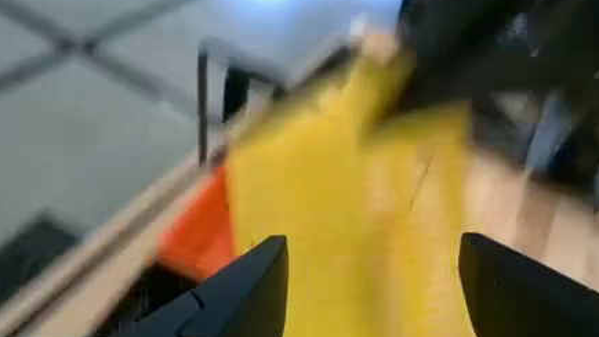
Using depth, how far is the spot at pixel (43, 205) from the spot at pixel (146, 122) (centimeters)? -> 48.5
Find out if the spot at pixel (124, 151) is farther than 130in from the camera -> no
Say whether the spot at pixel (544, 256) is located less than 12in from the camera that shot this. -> no
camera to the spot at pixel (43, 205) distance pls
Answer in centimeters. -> 146.0
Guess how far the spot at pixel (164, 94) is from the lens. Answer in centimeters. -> 191.0
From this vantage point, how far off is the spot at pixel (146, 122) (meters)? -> 1.778
